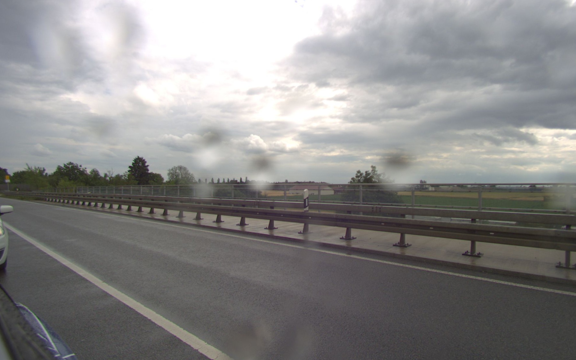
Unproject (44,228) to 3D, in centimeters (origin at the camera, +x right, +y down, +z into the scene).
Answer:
(-849, 165, 1055)

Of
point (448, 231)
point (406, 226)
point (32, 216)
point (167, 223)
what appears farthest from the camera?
point (32, 216)

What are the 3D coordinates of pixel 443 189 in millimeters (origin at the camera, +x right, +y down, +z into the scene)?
(4571, 284, 9015)

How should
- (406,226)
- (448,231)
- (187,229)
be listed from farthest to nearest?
1. (187,229)
2. (406,226)
3. (448,231)

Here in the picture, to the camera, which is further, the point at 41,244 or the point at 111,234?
the point at 111,234

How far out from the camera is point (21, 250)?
6.91 m

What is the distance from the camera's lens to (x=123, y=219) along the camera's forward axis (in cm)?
1316

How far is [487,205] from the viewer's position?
26.9 feet

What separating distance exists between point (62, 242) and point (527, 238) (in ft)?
33.3

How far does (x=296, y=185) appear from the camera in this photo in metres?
12.6

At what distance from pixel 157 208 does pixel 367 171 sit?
3294 cm

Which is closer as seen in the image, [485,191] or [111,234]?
[485,191]

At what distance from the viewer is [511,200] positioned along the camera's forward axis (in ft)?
26.0

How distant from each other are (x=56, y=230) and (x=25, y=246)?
8.92 feet

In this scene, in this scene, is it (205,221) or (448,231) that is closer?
(448,231)

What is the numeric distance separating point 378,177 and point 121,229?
36.7m

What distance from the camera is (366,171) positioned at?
41684 mm

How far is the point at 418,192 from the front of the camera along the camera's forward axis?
9539 millimetres

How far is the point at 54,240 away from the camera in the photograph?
8132 mm

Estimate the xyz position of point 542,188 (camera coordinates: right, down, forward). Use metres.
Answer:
(6.34, 0.20, 7.64)

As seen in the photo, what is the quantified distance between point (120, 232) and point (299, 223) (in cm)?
547

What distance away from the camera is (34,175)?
6770 cm

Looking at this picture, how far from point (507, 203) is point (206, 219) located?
9.89 m
